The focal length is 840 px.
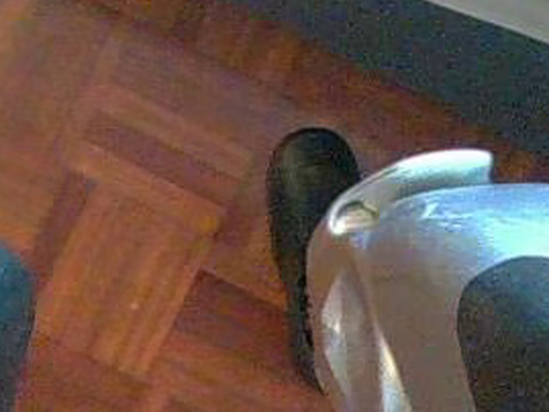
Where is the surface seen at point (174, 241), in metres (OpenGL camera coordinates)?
(-0.080, -0.028, -0.652)

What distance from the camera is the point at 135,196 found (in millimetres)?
647

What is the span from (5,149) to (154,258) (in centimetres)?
14.5

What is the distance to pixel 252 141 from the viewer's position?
65.2 centimetres

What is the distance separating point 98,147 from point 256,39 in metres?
0.148

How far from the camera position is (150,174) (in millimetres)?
647

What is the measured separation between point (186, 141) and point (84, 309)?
6.14 inches

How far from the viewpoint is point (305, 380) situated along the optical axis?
2.175 feet

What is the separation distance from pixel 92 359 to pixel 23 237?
11.3cm

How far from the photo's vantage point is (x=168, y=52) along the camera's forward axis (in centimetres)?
64.3

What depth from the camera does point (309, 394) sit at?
664 mm

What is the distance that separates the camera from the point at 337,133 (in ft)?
2.152

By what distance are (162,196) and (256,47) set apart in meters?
0.136

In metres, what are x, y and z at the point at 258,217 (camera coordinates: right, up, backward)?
(-0.014, -0.009, -0.656)

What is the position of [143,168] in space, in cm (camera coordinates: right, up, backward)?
(-10.3, 2.9, -64.6)

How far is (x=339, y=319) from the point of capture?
12.06 inches

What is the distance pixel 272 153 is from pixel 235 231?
0.067 m

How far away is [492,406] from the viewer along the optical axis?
0.330ft
